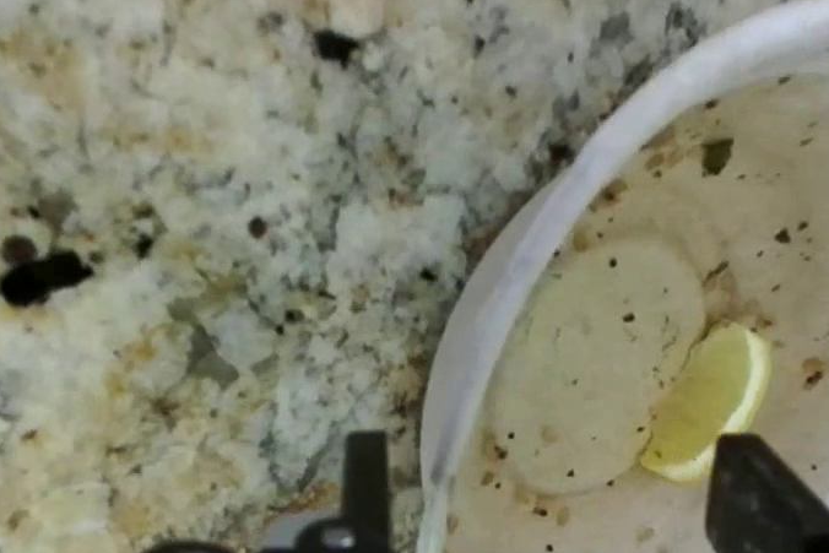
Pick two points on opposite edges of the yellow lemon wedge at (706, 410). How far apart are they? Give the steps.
Real span ≈ 5.3 cm
Edges: (664, 478), (755, 333)
Span in the image = sqrt((755 - 664)^2 + (478 - 333)^2) = 171 px
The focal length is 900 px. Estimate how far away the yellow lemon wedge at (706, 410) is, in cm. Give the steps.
Distance = focal length * real span / span in the image = 900 * 5.3 / 171 = 27.9 cm
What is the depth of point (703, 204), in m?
0.254
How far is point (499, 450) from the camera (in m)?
0.262
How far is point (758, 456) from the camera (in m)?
0.152
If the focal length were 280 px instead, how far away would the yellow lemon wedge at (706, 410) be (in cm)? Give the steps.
Distance = focal length * real span / span in the image = 280 * 5.3 / 171 = 8.7 cm
